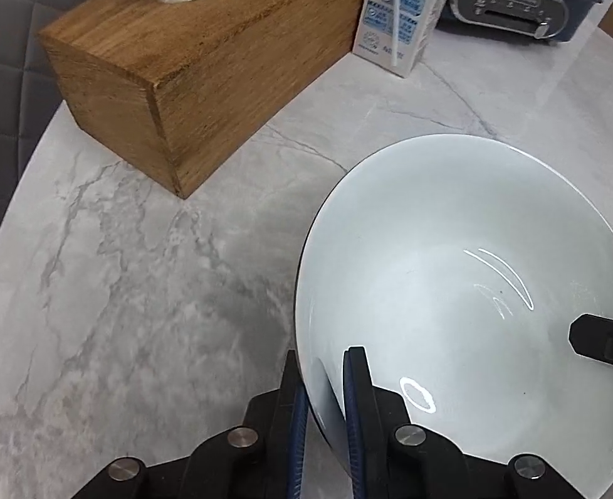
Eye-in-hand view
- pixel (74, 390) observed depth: 16.9 centimeters
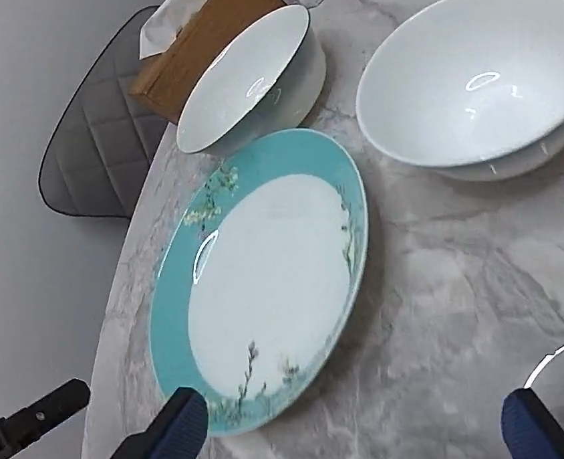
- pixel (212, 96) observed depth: 39.3 centimeters
